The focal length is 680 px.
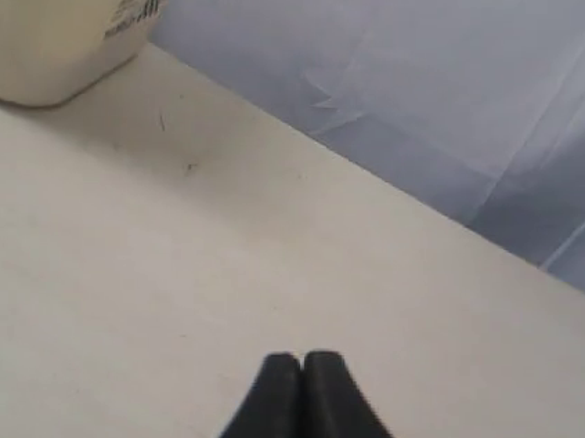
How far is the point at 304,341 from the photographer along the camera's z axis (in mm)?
425

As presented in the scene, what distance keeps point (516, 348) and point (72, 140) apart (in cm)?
37.4

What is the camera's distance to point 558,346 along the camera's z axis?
584mm

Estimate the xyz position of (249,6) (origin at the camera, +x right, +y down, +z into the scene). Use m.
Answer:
(-0.047, -0.235, 0.756)

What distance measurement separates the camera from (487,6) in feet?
2.315

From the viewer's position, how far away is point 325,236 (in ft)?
1.773

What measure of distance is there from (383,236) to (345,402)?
1.634 feet

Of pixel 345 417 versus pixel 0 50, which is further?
pixel 0 50

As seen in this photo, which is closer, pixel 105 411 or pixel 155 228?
pixel 105 411

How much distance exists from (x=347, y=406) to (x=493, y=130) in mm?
718

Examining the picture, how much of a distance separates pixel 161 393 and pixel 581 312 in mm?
469

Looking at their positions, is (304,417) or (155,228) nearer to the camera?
(304,417)

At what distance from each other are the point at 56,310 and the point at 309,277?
188mm

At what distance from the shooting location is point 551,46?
0.710 m

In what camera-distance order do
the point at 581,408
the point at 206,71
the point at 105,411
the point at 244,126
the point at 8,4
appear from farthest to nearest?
the point at 206,71 → the point at 244,126 → the point at 581,408 → the point at 8,4 → the point at 105,411

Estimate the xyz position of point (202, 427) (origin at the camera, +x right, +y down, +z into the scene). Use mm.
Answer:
(-44, 103, 337)

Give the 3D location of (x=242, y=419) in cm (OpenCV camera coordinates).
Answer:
(-0.7, 2.7, 9.2)

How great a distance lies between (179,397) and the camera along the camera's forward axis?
344 millimetres

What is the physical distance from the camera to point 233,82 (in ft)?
2.632

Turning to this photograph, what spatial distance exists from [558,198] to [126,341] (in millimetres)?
592

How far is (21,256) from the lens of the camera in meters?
0.368

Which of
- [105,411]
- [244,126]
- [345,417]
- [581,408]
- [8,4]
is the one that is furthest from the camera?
[244,126]

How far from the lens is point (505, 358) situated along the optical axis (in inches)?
20.73
